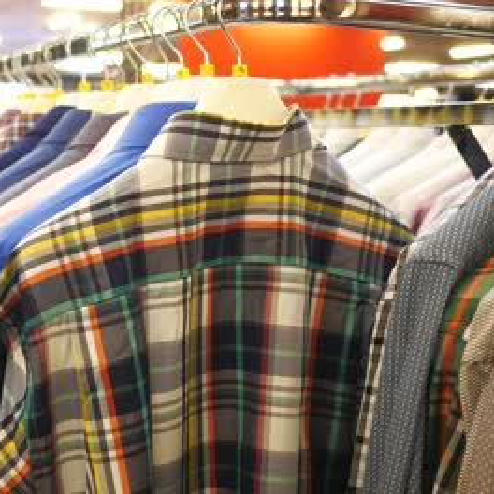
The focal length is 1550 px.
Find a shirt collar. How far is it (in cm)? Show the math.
Position in the image: (234, 137)
Edge pixels: (163, 139), (311, 137)
Span in the image = sqrt((311 - 163)**2 + (139 - 137)**2) = 148 px
Physical span ~ 17.1 cm
Depth = focal length * physical span / span in the image = 1550 * 17.1 / 148 = 179.1 cm
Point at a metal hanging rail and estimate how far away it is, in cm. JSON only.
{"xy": [414, 79], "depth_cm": 276.0}
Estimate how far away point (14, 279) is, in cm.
172.8
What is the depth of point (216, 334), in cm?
184.6
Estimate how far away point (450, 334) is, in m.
1.61
